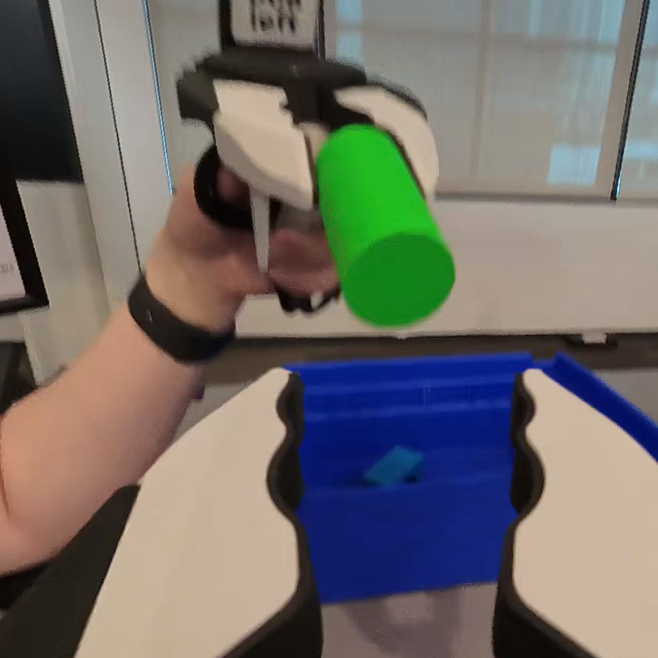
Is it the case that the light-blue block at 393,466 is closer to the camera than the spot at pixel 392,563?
No
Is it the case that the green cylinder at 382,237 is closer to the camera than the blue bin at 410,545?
Yes
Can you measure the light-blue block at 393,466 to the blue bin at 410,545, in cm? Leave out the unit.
12.5
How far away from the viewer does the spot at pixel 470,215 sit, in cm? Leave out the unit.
288.1
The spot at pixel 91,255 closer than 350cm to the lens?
Yes
